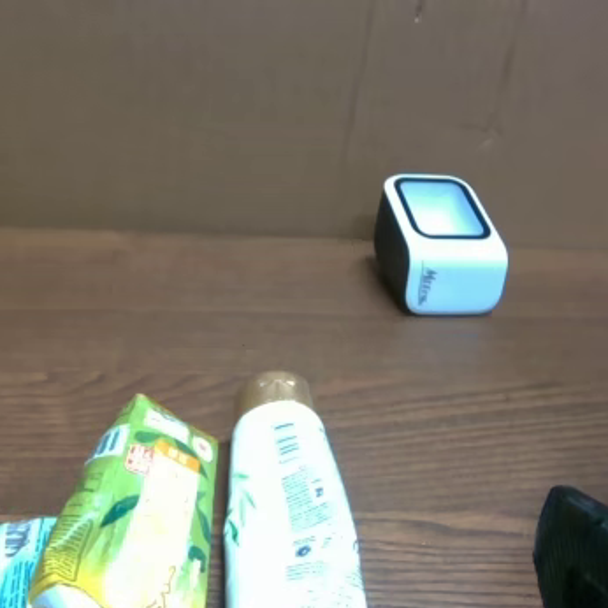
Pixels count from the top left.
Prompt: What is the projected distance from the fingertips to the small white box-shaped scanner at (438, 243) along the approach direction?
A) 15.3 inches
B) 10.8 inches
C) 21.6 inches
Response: A) 15.3 inches

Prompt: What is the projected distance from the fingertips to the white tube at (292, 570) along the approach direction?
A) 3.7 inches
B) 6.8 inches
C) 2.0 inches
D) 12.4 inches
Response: A) 3.7 inches

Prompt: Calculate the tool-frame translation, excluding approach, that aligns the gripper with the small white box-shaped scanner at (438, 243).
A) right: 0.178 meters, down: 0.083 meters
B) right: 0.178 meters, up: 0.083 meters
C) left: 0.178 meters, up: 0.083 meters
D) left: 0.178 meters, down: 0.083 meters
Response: A) right: 0.178 meters, down: 0.083 meters

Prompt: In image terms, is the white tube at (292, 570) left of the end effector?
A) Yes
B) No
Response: B) No

